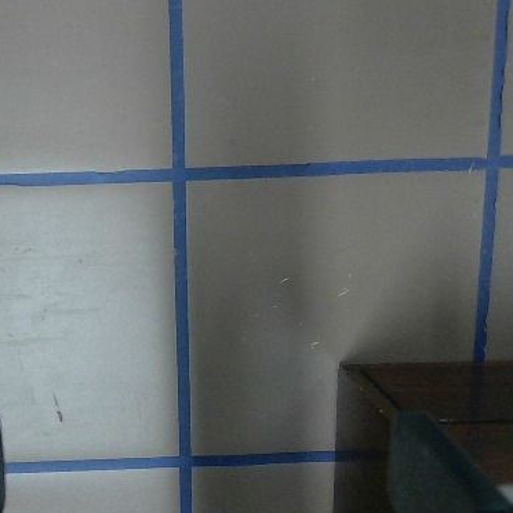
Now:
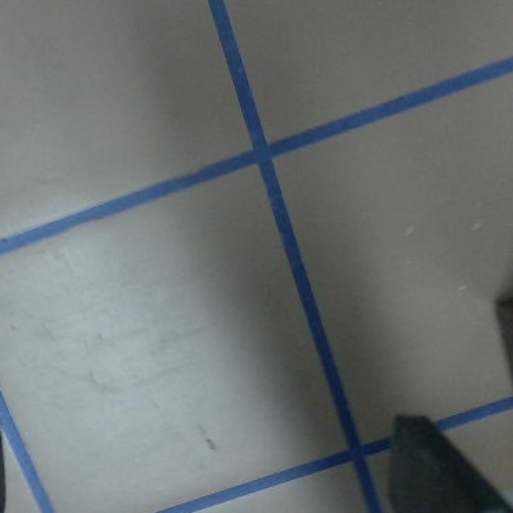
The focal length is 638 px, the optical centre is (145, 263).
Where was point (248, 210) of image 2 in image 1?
[153, 219]
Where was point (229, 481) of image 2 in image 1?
[66, 454]
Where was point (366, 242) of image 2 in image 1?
[245, 278]
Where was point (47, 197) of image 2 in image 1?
out of view
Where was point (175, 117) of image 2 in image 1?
[113, 119]
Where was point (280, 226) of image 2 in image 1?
[176, 242]
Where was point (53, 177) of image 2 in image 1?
out of view
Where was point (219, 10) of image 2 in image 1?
[177, 40]
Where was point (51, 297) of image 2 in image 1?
out of view
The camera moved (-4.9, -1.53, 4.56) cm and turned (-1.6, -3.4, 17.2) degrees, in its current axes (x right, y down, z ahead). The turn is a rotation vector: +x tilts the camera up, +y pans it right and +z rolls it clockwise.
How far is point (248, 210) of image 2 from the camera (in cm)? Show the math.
Match in image 1: (153, 219)
Lens distortion: small
Corrected for the turn = (153, 219) rotated by (1.6, 3.4, -17.2) degrees = (174, 195)
Disparity in x = 174 − 248 = -74 px
Pixels from centre = 174 − 145 = 29 px
Depth = (focal length × move right − pixels from centre × move ahead) ÷ disparity = (638 × (-4.9) − 29 × 4.56) ÷ (-74) = (-3126.2 − 132.24) ÷ (-74) = -3258.44 ÷ (-74) = 44.0 cm
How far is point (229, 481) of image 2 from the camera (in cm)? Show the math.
Match in image 1: (66, 454)
Lens distortion: small
Corrected for the turn = (66, 454) rotated by (1.6, 3.4, -17.2) degrees = (161, 443)
Disparity in x = 161 − 229 = -68 px
Pixels from centre = 161 − 145 = 16 px
Depth = (focal length × move right − pixels from centre × move ahead) ÷ disparity = (638 × (-4.9) − 16 × 4.56) ÷ (-68) = (-3126.2 − 72.96) ÷ (-68) = -3199.16 ÷ (-68) = 47.0 cm
